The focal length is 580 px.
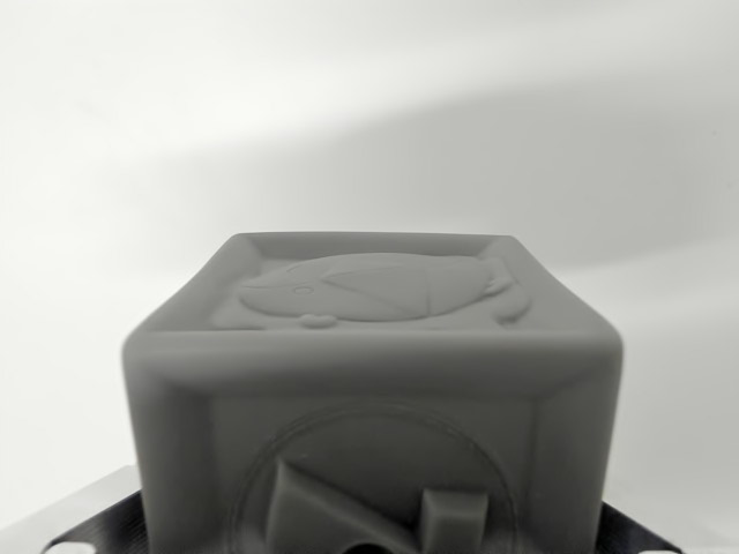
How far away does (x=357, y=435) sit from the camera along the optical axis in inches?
2.74

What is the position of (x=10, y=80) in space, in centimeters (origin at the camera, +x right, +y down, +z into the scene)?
(-12.6, -6.8, 20.2)

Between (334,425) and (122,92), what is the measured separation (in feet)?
0.580

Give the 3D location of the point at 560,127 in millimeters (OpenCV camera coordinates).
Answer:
(63, -52, 203)

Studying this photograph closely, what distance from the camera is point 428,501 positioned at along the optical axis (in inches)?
2.80

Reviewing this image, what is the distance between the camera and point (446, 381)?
2.68 inches

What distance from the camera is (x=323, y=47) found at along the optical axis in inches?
7.77

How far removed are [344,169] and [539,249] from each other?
0.077 meters

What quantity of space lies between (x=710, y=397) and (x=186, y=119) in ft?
0.736

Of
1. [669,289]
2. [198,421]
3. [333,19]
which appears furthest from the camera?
[669,289]

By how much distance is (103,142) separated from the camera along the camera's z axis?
20.7cm

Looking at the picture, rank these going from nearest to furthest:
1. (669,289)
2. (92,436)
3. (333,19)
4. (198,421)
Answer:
(198,421) → (333,19) → (669,289) → (92,436)

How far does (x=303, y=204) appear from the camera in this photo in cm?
21.2

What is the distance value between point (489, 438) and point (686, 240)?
177mm

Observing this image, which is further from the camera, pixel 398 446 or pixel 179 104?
pixel 179 104

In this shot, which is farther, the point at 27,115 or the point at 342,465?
the point at 27,115

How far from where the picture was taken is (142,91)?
0.664 feet

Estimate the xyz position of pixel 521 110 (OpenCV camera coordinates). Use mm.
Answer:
(49, -58, 202)

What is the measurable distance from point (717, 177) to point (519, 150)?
7.1 cm

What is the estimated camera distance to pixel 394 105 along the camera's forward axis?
0.663 feet

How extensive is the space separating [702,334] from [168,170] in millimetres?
208

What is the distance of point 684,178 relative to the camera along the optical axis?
0.208m
